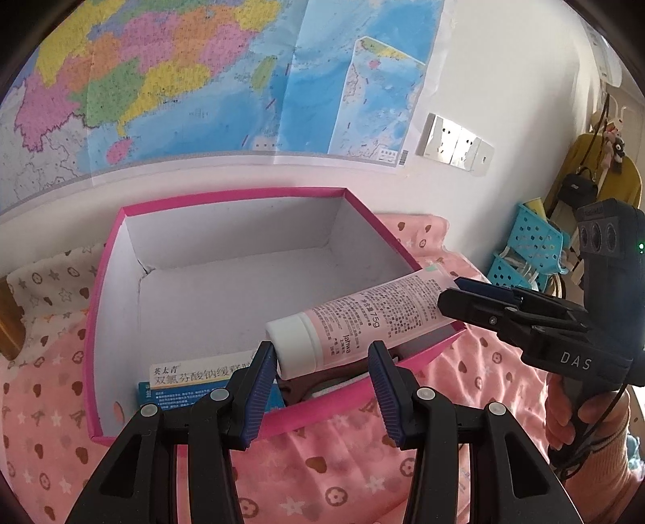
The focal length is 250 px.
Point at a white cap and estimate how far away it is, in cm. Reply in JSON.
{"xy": [287, 333], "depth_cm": 11.7}
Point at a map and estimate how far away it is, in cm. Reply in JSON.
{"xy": [301, 102], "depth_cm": 24.3}
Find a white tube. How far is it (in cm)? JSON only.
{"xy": [334, 333], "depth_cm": 12.2}
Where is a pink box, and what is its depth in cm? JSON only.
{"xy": [193, 275], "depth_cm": 29.2}
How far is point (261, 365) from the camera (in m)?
0.095
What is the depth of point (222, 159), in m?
0.257
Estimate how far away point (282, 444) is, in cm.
18.7
